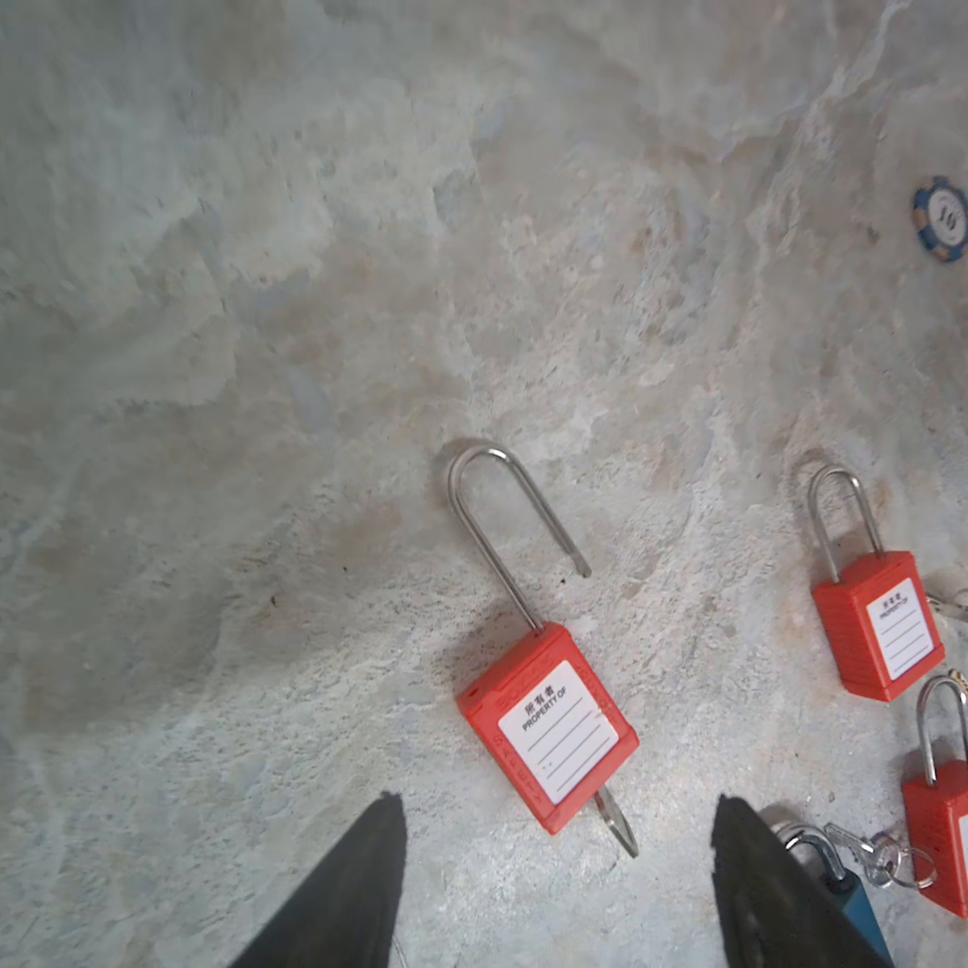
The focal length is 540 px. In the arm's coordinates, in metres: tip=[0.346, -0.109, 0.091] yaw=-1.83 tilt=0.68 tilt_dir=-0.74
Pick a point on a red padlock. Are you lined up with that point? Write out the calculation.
Red padlock: pixel (548, 736)
Going straight down, the gripper lands at: (472, 731)
Offset right in the image ≈ 0.023 m
Offset up in the image ≈ -0.003 m
Image right, in the arm's axes = (cos(yaw), sin(yaw)) = (cos(-1.83), sin(-1.83)) = (-0.256, -0.967)
Image up, in the arm's axes = (-sin(yaw), cos(yaw)) = (0.967, -0.256)
Move = offset right * image right + offset up * image up = 0.023 * (-0.256, -0.967) + (-0.003) * (0.967, -0.256) = (-0.009, -0.021) m
Target = tip + move = (0.346, -0.109) + (-0.009, -0.021) = (0.337, -0.130) m
Length of the move = sqrt((-0.009)^2 + (-0.021)^2) = 0.023 m
Lined up (within 0.02 m)? 0.023 >= 0.02, so no
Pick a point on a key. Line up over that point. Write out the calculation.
Key: pixel (616, 825)
Going straight down, the gripper lands at: (472, 731)
Offset right in the image ≈ 0.047 m
Offset up in the image ≈ -0.031 m
Image right, in the arm's axes = (cos(yaw), sin(yaw)) = (cos(-1.83), sin(-1.83)) = (-0.256, -0.967)
Image up, in the arm's axes = (-sin(yaw), cos(yaw)) = (0.967, -0.256)
Move = offset right * image right + offset up * image up = 0.047 * (-0.256, -0.967) + (-0.031) * (0.967, -0.256) = (-0.042, -0.038) m
Target = tip + move = (0.346, -0.109) + (-0.042, -0.038) = (0.304, -0.147) m
Length of the move = sqrt((-0.042)^2 + (-0.038)^2) = 0.057 m
Already lined up (within 0.02 m)? 0.057 >= 0.02, so no
